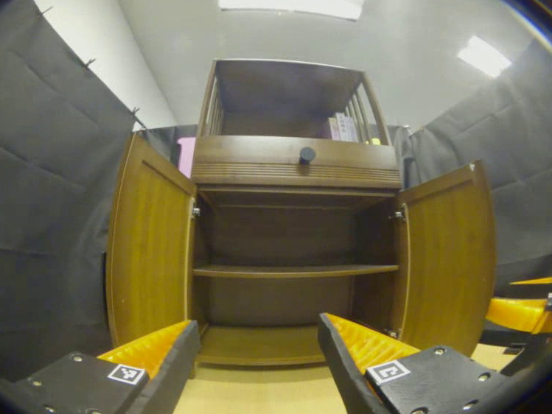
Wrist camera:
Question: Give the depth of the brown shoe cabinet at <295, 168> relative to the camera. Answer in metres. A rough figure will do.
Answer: 0.21 metres

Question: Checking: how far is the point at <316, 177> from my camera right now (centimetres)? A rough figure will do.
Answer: 21 centimetres

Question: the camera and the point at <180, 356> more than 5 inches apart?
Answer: no

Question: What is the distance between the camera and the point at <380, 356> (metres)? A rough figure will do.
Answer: 0.08 metres

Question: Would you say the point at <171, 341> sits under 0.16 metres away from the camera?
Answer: yes

